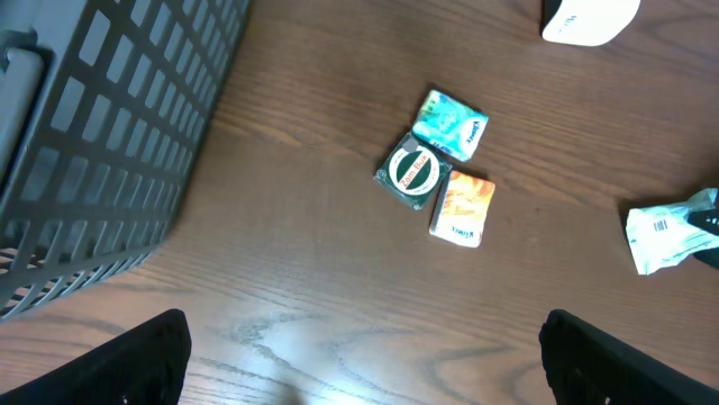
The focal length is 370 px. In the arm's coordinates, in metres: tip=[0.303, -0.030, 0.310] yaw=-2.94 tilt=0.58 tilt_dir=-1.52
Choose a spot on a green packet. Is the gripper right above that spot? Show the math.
Green packet: pixel (412, 172)
Spot straight below the gripper: (331, 264)
Error right in the picture ≈ 0.085 m
Error up in the picture ≈ 0.101 m
Picture right, in the arm's axes = (cos(yaw), sin(yaw)) = (cos(-2.94), sin(-2.94)) = (-0.980, -0.200)
Picture up, in the arm's axes = (-sin(yaw), cos(yaw)) = (0.200, -0.980)
Move = error right × picture right + error up × picture up = 0.085 × (-0.980, -0.200) + 0.101 × (0.200, -0.980) = (-0.063, -0.116) m
Target = tip + move = (0.303, -0.030) + (-0.063, -0.116) = (0.240, -0.146) m
Length of the move = √((-0.063)² + (-0.116)²) = 0.132 m
Lined up (within 0.02 m)? 0.132 ≥ 0.02, so no
